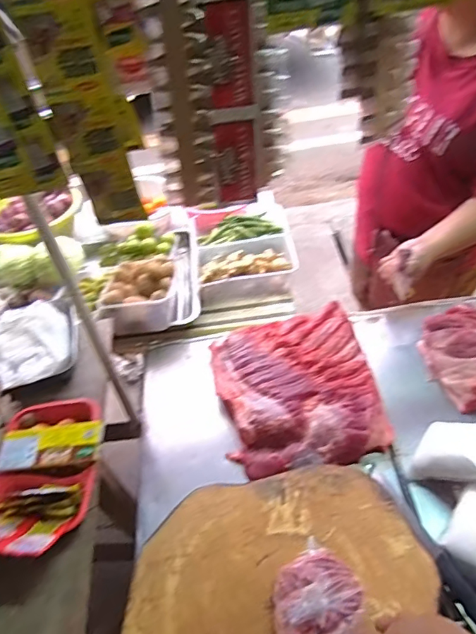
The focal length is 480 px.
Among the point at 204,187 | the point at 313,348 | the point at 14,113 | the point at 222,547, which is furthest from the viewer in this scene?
the point at 313,348

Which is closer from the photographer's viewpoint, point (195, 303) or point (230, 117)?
point (230, 117)

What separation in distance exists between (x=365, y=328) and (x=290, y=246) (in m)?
0.275

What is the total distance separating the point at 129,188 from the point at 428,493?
67.2cm

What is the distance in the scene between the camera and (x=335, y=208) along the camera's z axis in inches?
100.52

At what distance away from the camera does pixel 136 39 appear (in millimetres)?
473

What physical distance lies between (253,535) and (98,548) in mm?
703

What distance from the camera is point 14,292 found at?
1.152 m

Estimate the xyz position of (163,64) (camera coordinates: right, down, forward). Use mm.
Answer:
(-75, -255, 491)

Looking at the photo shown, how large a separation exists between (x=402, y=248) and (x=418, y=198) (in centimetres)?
22.9

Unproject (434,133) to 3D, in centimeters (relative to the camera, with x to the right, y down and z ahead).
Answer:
(39.8, -37.0, 95.9)

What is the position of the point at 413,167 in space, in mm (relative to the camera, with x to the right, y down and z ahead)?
(386, -325, 1040)

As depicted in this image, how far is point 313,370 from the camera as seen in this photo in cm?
93.7

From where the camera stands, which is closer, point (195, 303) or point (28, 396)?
point (28, 396)

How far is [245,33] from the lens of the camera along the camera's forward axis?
484 millimetres

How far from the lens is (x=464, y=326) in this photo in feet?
3.176

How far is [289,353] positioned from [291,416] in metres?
0.154

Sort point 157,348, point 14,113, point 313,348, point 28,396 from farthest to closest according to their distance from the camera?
point 157,348 > point 313,348 > point 28,396 > point 14,113

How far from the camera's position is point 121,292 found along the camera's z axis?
1043 mm

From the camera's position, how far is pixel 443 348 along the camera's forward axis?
0.935 meters

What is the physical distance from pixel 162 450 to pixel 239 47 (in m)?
0.680

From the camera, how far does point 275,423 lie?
857 mm
